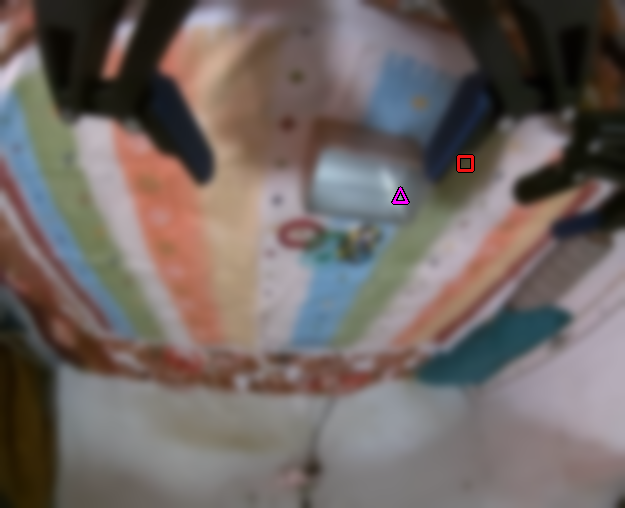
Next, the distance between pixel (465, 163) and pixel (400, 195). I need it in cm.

11.3

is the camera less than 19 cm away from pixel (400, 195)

No

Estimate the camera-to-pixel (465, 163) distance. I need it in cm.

31.6

